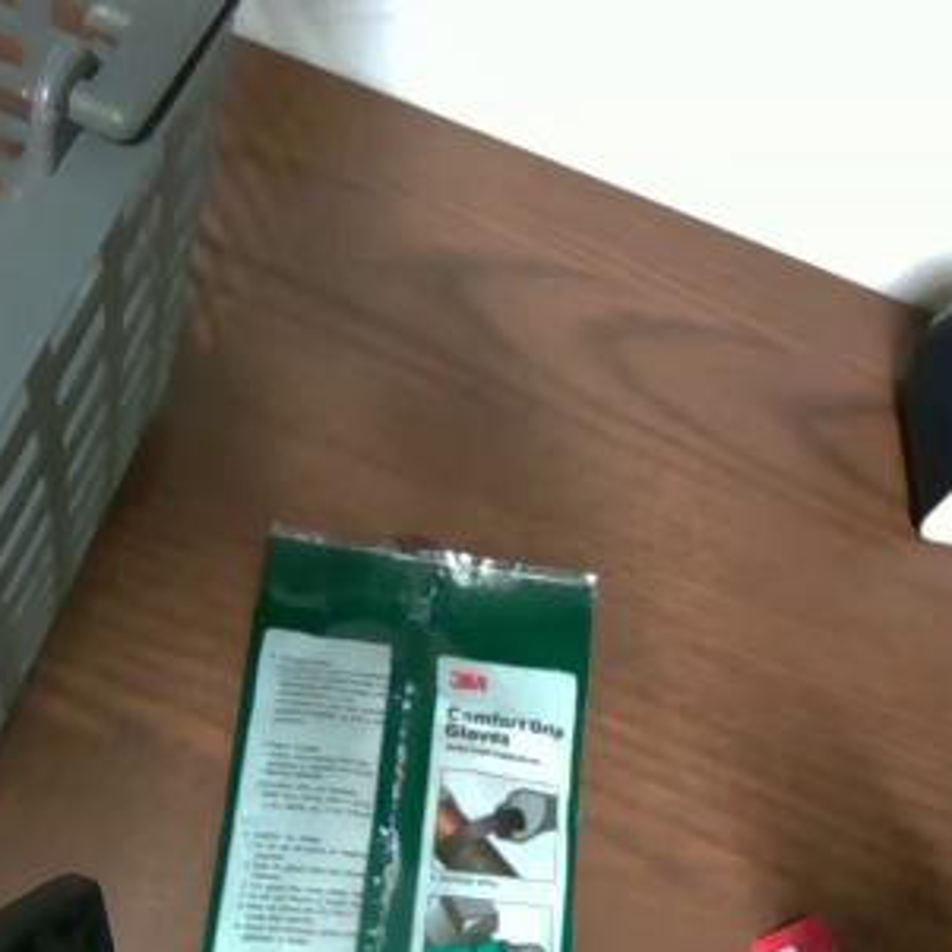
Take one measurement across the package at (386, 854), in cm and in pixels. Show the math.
Actual span ≈ 13.6 cm
Endpoints: (225, 833), (570, 878)
Span in the image = sqrt((570 - 225)^2 + (878 - 833)^2) = 348 px
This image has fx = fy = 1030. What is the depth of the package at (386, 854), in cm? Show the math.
Depth = focal length * actual span / span in the image = 1030 * 13.6 / 348 = 40.3 cm
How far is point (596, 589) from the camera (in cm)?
46.9
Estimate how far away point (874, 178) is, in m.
0.522
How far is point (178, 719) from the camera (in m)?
0.396
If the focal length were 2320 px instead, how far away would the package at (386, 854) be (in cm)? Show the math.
Depth = focal length * actual span / span in the image = 2320 * 13.6 / 348 = 90.7 cm
